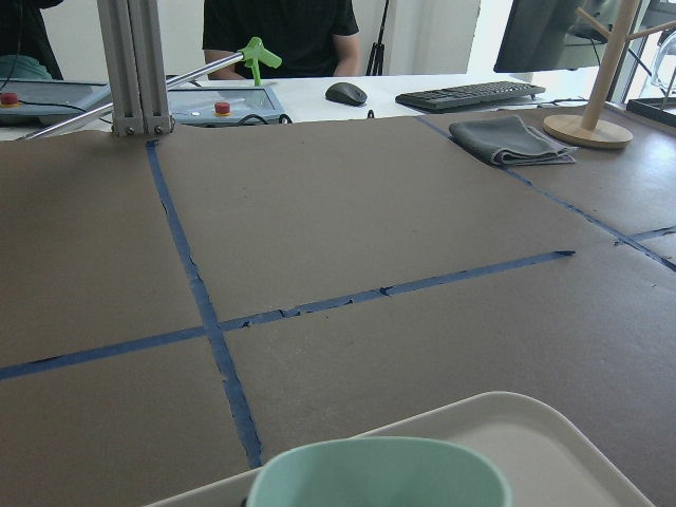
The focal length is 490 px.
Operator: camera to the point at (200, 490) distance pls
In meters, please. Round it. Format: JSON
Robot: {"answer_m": 0.21}
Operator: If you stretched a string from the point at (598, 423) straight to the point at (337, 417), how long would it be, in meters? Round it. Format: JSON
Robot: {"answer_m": 0.15}
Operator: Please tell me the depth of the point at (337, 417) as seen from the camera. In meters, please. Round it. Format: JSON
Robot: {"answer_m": 0.27}
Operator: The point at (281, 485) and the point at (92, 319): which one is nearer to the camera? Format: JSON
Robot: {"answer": "point at (281, 485)"}
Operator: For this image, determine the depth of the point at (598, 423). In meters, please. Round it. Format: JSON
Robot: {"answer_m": 0.28}
